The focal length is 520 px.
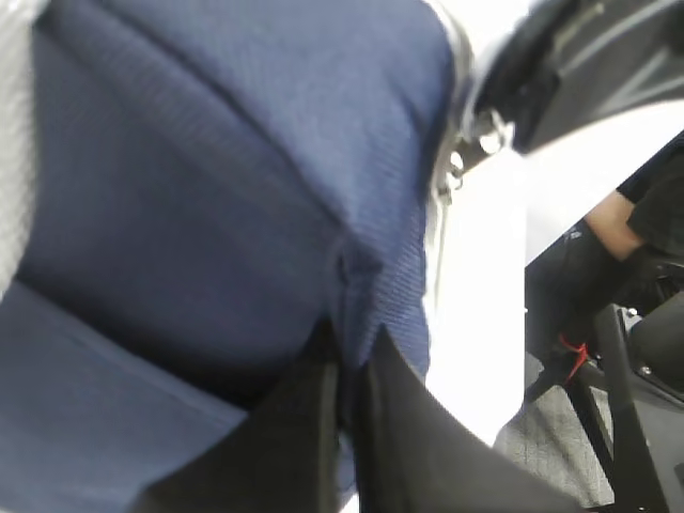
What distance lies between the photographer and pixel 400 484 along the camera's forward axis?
6.0 cm

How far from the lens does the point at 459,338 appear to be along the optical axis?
404mm

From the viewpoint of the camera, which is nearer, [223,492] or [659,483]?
[223,492]

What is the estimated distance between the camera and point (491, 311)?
444mm

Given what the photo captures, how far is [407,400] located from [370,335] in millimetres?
25

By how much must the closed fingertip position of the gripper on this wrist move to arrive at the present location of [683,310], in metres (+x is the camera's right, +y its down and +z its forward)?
(0.283, 0.025, 0.325)

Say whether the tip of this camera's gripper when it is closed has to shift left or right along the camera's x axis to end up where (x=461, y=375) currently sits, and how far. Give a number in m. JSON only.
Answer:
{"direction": "right", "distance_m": 0.083}

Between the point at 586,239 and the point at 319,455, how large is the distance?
116.9cm

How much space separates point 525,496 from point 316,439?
27 mm

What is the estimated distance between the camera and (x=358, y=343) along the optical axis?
10.4cm

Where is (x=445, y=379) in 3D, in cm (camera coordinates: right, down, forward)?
(7.2, 9.9, 36.9)

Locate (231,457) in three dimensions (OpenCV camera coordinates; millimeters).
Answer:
(-14, 27, 65)

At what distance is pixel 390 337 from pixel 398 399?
2.5 centimetres

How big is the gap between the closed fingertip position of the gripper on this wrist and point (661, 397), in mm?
419

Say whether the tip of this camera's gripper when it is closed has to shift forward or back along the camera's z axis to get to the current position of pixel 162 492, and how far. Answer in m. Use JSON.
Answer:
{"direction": "back", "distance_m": 0.064}

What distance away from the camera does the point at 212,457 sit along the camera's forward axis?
0.065 metres

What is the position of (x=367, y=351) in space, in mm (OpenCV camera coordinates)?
(5, 22, 101)

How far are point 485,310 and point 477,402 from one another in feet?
0.306

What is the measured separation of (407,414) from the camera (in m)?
0.079

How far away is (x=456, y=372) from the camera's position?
379 mm

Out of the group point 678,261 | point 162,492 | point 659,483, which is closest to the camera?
point 162,492

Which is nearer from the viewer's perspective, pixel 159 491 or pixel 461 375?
pixel 159 491

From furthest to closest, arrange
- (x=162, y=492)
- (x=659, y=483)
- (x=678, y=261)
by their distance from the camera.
1. (x=678, y=261)
2. (x=659, y=483)
3. (x=162, y=492)

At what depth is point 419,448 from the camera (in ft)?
0.228

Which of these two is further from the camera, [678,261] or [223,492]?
[678,261]

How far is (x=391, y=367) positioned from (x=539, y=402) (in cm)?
136.8

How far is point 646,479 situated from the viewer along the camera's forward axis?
1.258ft
